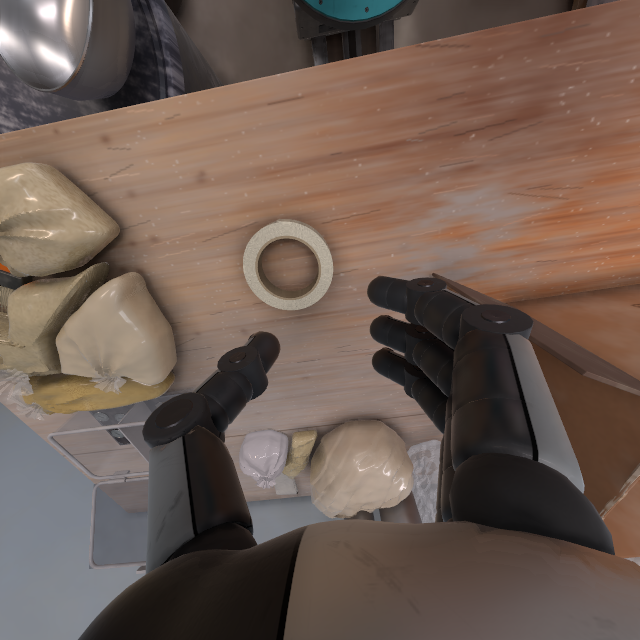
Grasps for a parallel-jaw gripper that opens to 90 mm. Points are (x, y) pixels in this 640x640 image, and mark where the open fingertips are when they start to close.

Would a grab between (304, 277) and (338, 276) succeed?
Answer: Yes

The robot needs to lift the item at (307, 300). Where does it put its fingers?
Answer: [[239, 246], [271, 258]]

